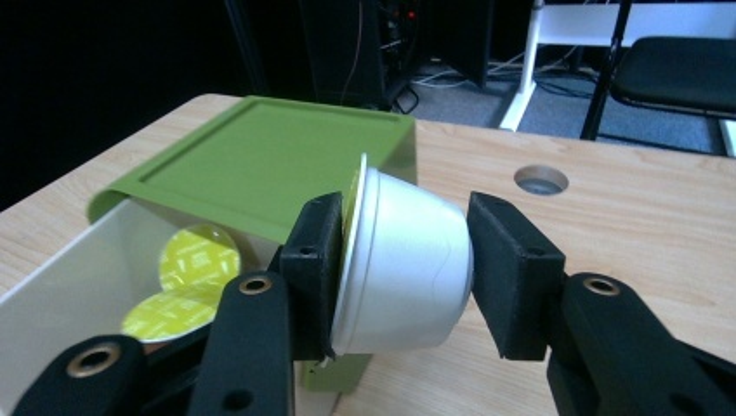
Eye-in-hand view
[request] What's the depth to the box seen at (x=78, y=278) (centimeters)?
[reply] Maybe 20.0 centimeters.
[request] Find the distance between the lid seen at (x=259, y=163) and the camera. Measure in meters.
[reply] Roughly 0.217 meters from the viewpoint.
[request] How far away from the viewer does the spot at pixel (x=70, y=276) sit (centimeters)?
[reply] I'd estimate 19.6 centimeters.
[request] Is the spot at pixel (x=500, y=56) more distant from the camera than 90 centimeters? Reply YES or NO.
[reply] YES.
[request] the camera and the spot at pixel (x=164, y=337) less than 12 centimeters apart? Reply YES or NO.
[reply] NO.
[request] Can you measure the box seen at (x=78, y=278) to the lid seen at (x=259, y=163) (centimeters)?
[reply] Approximately 11.3 centimeters.
